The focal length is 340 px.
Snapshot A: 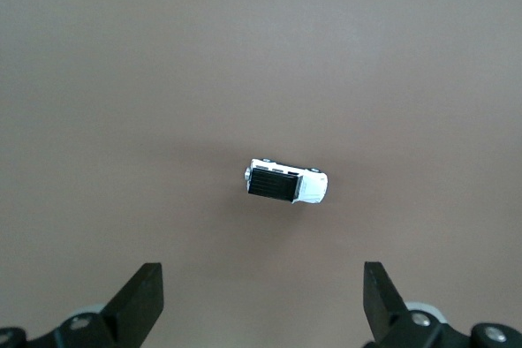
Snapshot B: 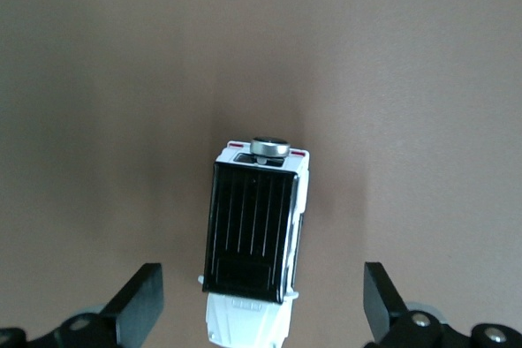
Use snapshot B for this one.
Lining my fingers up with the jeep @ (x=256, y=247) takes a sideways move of 0.4 cm left.
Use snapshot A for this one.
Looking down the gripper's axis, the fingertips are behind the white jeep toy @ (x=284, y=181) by 35.6 cm.
